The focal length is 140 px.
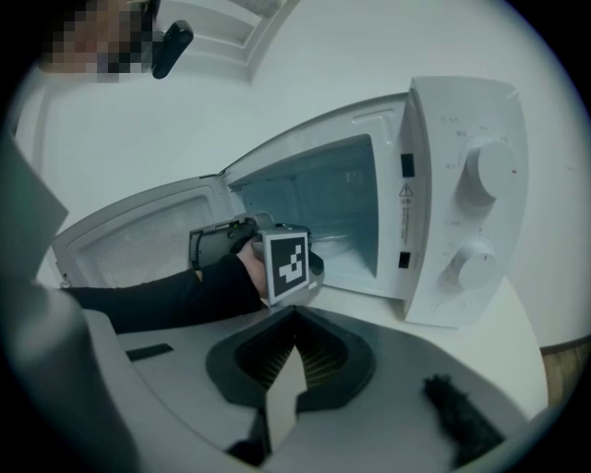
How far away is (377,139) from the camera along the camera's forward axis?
0.106 m

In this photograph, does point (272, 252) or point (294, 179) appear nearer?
point (272, 252)

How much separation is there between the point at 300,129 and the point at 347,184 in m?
0.281

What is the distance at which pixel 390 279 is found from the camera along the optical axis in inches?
6.21

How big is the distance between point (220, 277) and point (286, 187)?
1.283 feet

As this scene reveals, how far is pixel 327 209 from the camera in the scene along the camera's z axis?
0.452 m

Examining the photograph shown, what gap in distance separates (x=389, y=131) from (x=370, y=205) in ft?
0.966

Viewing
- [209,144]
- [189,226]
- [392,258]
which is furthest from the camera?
[209,144]

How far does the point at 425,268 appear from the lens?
0.101 meters

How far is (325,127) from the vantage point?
0.411 feet

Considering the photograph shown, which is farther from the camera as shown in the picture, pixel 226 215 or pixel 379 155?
pixel 226 215

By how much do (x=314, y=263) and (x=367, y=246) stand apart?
0.145 m

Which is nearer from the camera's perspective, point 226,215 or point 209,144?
point 226,215

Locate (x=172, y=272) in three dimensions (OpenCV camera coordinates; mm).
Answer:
(-237, 64, 206)

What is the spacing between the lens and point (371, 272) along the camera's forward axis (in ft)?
0.607

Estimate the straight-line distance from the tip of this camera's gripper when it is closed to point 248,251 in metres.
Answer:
0.065

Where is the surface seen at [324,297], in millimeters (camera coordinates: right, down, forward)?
(46, 102, 230)

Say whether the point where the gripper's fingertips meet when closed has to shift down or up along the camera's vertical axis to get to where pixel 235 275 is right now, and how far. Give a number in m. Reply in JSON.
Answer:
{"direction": "up", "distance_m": 0.021}

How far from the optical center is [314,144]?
0.141 m

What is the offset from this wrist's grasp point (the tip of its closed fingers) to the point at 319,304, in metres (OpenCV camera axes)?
(0.043, 0.058, 0.112)

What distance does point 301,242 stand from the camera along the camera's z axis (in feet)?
0.404

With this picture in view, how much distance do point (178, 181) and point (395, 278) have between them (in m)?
0.375

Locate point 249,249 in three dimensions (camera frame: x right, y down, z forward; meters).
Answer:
(-0.049, 0.012, 0.138)

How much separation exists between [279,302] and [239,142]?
59.7cm

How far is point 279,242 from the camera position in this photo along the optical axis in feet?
0.334

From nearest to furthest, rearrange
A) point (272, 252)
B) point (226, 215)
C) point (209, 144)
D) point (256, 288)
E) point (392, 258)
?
1. point (272, 252)
2. point (256, 288)
3. point (392, 258)
4. point (226, 215)
5. point (209, 144)

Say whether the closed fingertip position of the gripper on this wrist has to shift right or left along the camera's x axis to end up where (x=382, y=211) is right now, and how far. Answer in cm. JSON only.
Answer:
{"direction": "right", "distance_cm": 9.7}
